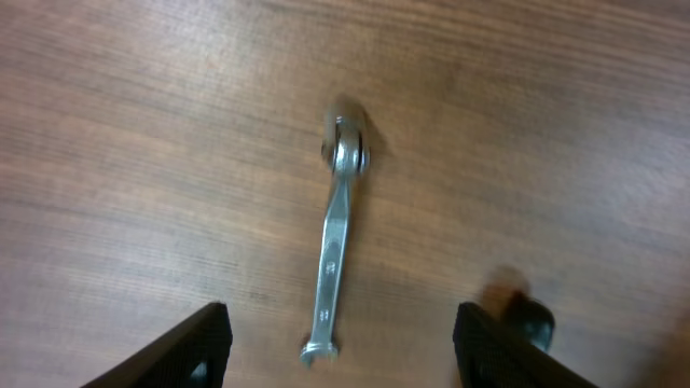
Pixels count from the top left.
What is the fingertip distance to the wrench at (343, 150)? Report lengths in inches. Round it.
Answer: about 2 in
